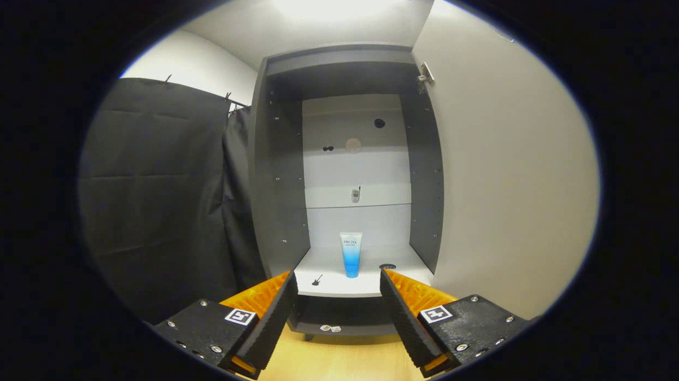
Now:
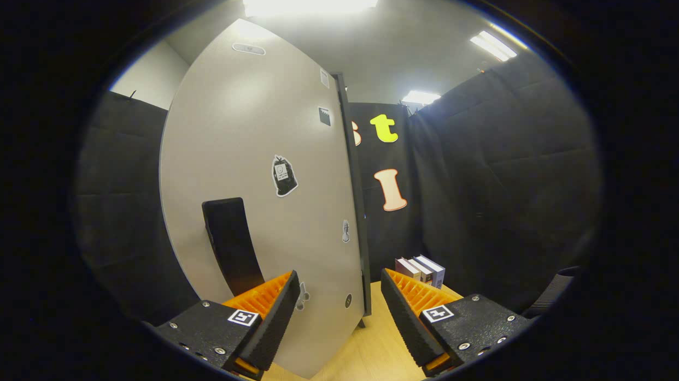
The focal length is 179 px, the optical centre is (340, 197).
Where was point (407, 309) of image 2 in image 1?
on the gripper
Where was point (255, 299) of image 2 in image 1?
on the gripper
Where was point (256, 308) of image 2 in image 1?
on the gripper
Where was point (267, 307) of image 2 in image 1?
on the gripper
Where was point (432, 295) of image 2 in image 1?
on the gripper
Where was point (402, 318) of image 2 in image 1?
on the gripper
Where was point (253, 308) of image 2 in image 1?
on the gripper
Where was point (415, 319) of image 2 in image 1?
on the gripper
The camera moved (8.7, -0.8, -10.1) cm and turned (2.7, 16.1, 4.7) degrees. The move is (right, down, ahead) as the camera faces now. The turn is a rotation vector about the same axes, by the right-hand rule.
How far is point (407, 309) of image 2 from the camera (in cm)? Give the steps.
Match in image 1: it moves with the camera, so can't triangulate
Estimated depth: about 8.0 cm
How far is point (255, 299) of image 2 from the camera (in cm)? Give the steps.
Match in image 1: it moves with the camera, so can't triangulate
Estimated depth: about 8.9 cm
